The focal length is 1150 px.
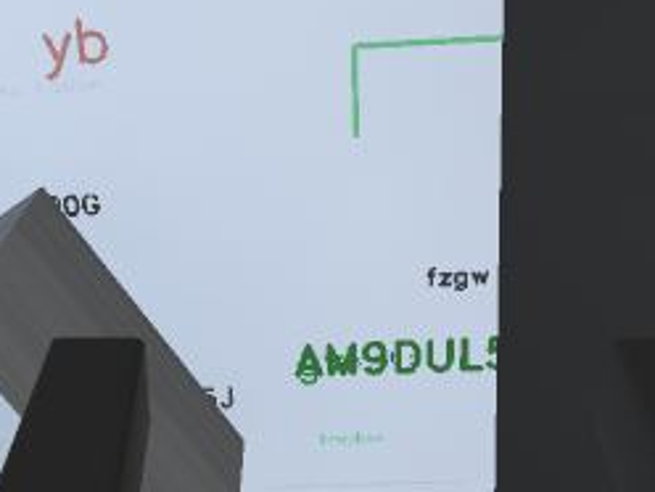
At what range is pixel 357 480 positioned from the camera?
0.189 m

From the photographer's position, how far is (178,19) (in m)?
0.163

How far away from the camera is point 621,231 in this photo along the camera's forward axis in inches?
8.02

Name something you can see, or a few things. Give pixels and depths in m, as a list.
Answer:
- book (170, 101): 0.167 m

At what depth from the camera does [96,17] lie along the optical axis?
0.163m

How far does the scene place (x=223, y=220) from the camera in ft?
0.569

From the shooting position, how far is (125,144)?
0.555 feet

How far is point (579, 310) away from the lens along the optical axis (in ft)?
0.684
